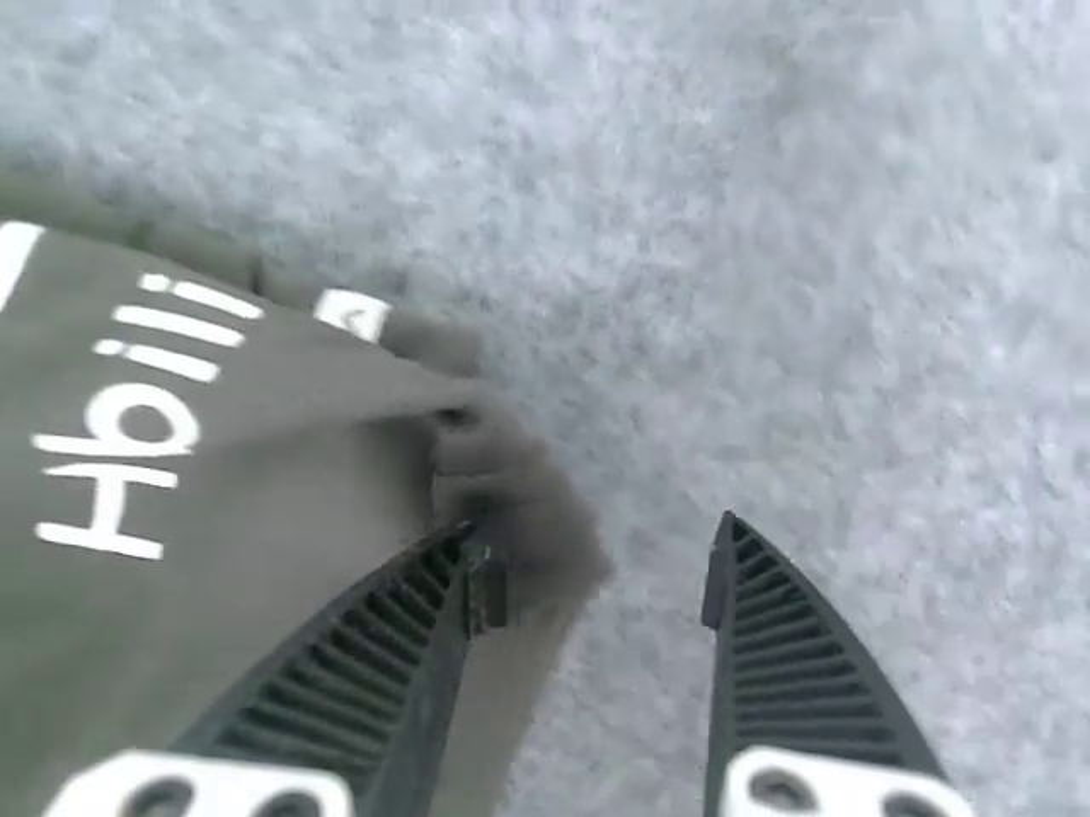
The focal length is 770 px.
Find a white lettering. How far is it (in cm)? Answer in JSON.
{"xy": [126, 443], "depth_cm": 12.8}
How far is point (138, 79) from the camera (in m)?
0.137
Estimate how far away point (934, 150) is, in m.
0.168
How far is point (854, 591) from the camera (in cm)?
17.0
